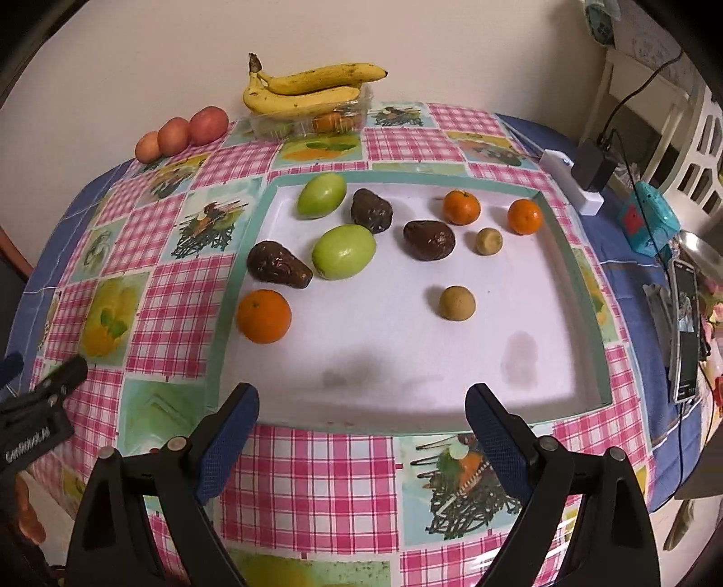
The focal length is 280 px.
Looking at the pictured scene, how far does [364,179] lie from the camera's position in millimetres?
258

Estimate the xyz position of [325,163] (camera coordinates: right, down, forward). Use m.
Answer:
(-0.042, -0.177, 0.299)

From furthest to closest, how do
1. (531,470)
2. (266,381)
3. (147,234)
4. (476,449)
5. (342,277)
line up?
(147,234) → (342,277) → (266,381) → (476,449) → (531,470)

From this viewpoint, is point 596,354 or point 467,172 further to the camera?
point 467,172

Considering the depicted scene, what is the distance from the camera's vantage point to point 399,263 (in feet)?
0.747

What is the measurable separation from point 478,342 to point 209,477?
188 millimetres

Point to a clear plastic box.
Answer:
[312,119]

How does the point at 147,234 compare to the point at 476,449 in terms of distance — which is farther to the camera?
the point at 147,234

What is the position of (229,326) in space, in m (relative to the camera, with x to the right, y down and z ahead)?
(-0.097, 0.012, 0.189)

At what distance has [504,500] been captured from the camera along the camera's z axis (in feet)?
0.451

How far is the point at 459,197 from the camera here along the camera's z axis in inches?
8.98

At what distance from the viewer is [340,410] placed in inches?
6.92

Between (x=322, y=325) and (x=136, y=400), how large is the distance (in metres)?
0.187

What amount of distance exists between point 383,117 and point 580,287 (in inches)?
15.47

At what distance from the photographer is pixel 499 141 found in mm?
345

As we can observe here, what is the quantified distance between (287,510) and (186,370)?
0.443 ft

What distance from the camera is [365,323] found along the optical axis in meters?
0.204

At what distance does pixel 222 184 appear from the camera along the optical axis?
0.300m
